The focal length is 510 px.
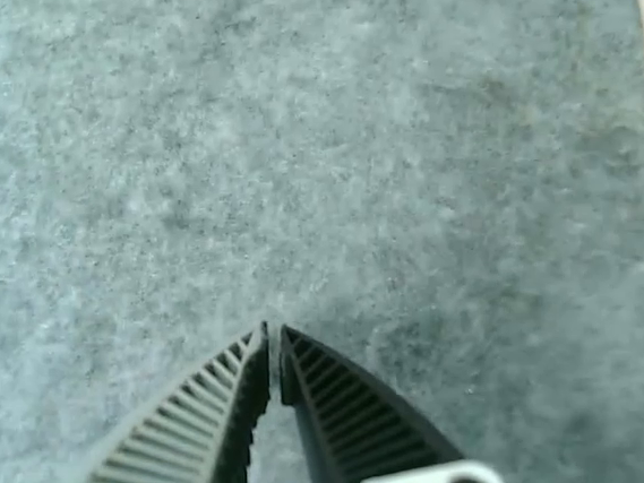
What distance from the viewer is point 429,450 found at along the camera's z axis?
84 mm

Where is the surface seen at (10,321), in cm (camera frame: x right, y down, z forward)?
(-9.9, 2.6, 16.3)

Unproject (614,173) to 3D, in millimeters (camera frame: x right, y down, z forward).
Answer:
(88, -21, 156)

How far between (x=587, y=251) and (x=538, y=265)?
0.01m

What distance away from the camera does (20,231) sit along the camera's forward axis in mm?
171

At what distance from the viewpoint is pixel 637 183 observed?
0.15 m

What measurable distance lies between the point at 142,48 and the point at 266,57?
0.150ft

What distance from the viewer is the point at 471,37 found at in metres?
0.17

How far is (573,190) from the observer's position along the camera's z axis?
156 mm

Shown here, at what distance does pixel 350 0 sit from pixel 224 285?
10.7cm

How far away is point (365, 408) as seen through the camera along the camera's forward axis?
3.78 inches

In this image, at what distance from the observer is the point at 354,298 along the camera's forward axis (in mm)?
155

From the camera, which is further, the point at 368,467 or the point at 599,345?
the point at 599,345

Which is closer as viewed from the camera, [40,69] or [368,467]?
[368,467]

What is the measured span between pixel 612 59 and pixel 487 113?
4.3 cm

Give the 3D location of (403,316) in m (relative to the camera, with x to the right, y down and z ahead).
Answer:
(0.024, 0.022, 0.153)

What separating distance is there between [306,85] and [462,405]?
113 mm

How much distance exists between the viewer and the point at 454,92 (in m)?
0.17

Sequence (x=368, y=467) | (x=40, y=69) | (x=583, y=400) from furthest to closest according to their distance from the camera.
1. (x=40, y=69)
2. (x=583, y=400)
3. (x=368, y=467)

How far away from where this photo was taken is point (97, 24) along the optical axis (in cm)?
18.9

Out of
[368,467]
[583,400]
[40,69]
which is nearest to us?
[368,467]

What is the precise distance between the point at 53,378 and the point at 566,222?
164 mm
